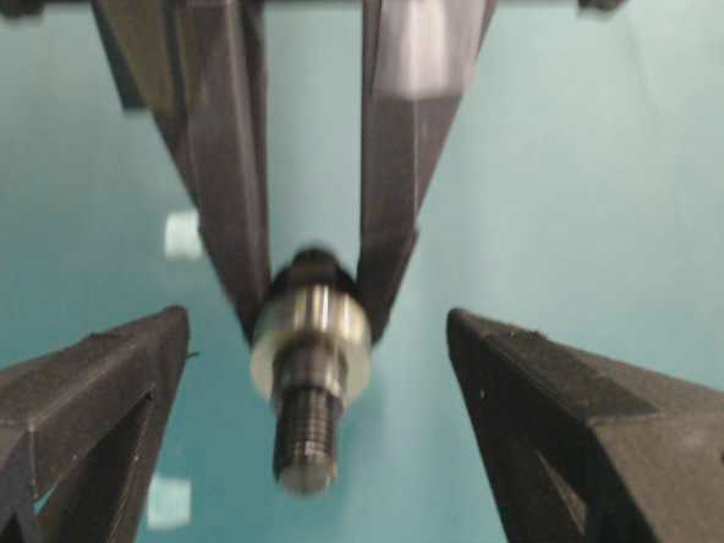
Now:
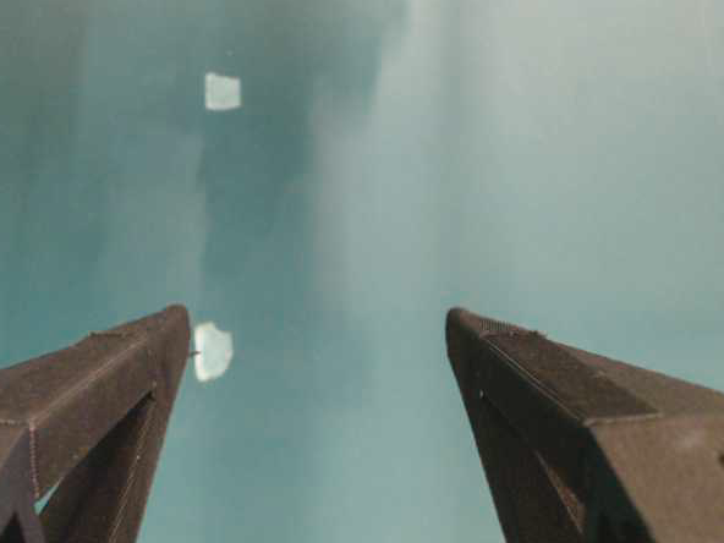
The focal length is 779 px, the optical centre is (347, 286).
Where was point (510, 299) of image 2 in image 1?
out of view
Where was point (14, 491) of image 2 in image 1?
on the gripper
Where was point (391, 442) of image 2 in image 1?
out of view
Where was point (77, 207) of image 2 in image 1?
out of view
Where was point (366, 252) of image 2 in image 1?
out of view
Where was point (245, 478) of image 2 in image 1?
out of view
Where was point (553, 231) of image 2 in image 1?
out of view
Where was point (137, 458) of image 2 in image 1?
on the gripper
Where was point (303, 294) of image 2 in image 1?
out of view
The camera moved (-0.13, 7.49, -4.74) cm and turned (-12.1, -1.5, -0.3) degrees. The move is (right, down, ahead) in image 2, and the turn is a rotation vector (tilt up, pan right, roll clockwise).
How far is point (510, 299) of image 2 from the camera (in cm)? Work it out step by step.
Match in image 1: out of view, so can't triangulate
Depth ≈ 22.9 cm
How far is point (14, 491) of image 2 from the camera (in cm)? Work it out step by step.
Match in image 1: it moves with the camera, so can't triangulate
Depth ≈ 7.6 cm
